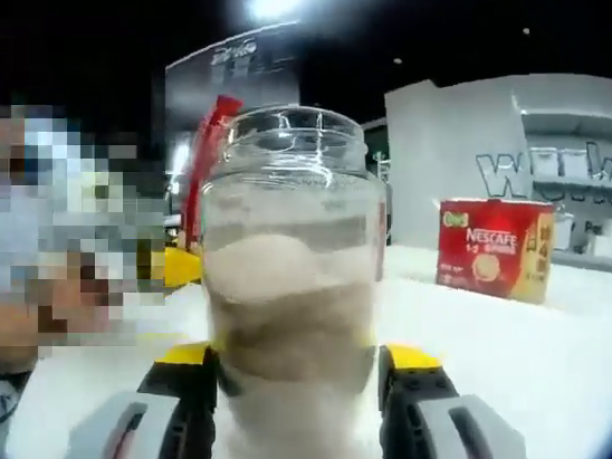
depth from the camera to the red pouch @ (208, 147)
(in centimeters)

14.2 centimeters

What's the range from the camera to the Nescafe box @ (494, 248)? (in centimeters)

32.4 centimeters

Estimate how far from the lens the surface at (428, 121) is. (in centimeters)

221.9 centimeters

